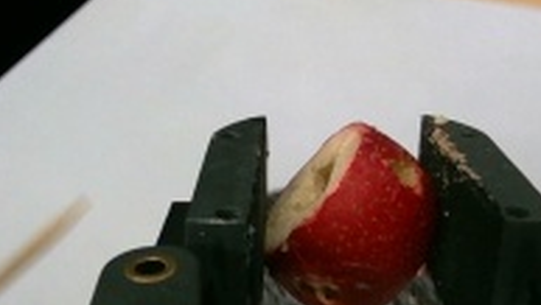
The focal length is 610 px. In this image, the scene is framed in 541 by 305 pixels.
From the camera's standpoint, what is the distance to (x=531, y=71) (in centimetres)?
30.4

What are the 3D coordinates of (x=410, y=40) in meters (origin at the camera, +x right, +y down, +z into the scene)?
(0.083, -0.067, 0.356)

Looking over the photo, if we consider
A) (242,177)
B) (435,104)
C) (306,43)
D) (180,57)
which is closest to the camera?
(242,177)

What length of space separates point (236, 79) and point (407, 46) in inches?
4.42

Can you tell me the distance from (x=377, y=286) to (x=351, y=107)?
0.835 feet

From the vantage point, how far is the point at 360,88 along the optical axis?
1.136ft

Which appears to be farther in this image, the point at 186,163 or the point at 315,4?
the point at 315,4

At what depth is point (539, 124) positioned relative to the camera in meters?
0.282

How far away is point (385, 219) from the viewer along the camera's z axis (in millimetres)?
88

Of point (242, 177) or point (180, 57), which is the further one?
point (180, 57)

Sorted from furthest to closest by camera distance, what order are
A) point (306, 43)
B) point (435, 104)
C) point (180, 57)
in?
1. point (180, 57)
2. point (306, 43)
3. point (435, 104)

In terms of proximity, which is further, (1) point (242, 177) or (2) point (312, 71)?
(2) point (312, 71)

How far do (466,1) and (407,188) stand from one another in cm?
30.1

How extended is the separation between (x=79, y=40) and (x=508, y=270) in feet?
1.629

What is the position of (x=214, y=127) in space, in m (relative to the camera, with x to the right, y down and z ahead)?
(-0.034, -0.016, 0.375)

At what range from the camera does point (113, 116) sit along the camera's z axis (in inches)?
16.67

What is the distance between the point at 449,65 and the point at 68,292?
0.240m

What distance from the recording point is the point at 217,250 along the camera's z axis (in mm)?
74

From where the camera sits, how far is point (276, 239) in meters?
0.093

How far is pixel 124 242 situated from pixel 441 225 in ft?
0.895

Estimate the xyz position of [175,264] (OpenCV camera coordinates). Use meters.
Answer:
(-0.010, 0.012, 0.069)

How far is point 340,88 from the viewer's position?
13.88 inches

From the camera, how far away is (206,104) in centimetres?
39.3
